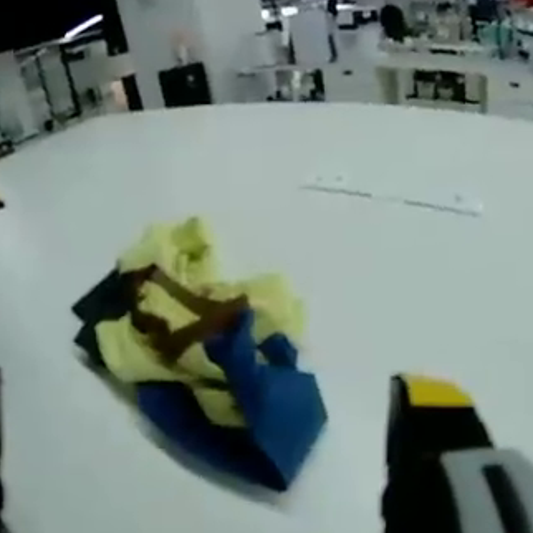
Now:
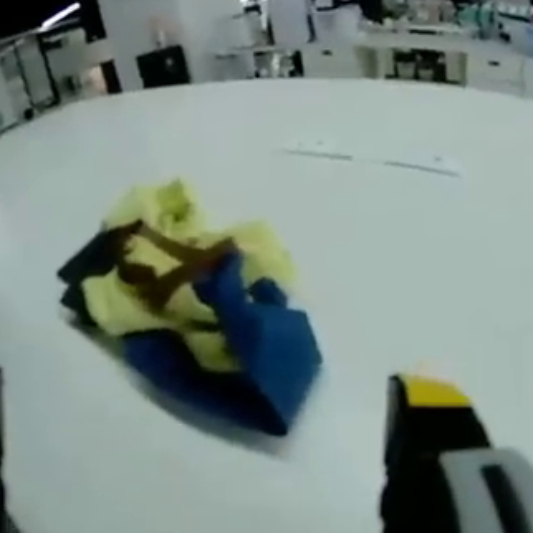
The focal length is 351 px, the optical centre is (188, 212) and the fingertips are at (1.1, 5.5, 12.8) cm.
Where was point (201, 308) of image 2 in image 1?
[211, 367]
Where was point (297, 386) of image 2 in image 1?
[300, 446]
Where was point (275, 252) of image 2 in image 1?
[288, 304]
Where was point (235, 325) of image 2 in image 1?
[243, 386]
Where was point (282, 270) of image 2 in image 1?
[293, 322]
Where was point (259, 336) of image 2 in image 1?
[265, 400]
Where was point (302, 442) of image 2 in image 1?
[303, 496]
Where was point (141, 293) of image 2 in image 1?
[154, 344]
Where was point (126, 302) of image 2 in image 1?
[139, 350]
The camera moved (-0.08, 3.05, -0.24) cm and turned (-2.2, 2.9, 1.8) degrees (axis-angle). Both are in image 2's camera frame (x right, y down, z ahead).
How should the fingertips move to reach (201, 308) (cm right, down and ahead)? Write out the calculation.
Same point in image 1: (211, 367)
Lens distortion: too large to triangulate
Estimated depth ≈ 21.6 cm
Right of the camera ≈ 0.8 cm
Down from the camera ≈ 6.1 cm
From the fingertips = (right, down, depth) − fingertips = (0.8, 6.1, 21.6) − (1.1, 5.5, 12.8) = (-0.3, 0.6, 8.8) cm
If I closed now, would that point be between the fingertips? no
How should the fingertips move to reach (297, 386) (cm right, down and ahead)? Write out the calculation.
Same point in image 1: (300, 446)
Lens distortion: too large to triangulate
Estimated depth ≈ 18.5 cm
Right of the camera ≈ 6.5 cm
Down from the camera ≈ 10.4 cm
From the fingertips = (right, down, depth) − fingertips = (6.5, 10.4, 18.5) − (1.1, 5.5, 12.8) = (5.4, 4.9, 5.7) cm
If I closed now, would that point be between the fingertips? no
